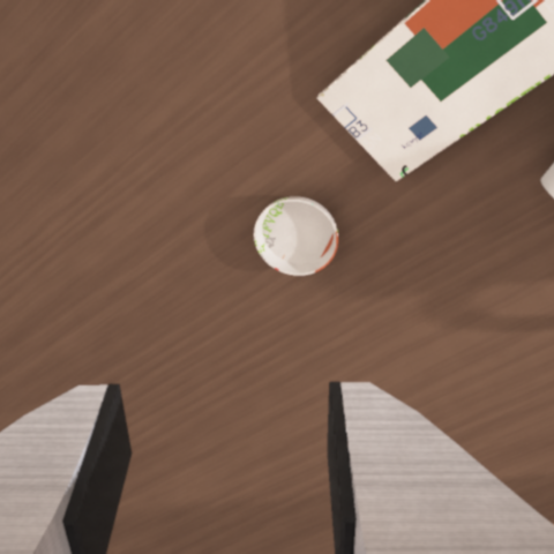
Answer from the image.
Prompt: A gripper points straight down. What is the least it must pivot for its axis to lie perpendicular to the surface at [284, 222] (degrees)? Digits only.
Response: 0

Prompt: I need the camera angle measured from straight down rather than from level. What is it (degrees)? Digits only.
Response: 32

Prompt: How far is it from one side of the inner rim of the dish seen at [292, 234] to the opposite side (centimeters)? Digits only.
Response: 5.2

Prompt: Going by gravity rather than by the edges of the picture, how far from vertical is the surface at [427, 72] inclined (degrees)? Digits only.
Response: 75

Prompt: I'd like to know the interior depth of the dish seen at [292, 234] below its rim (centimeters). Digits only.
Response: 0.9

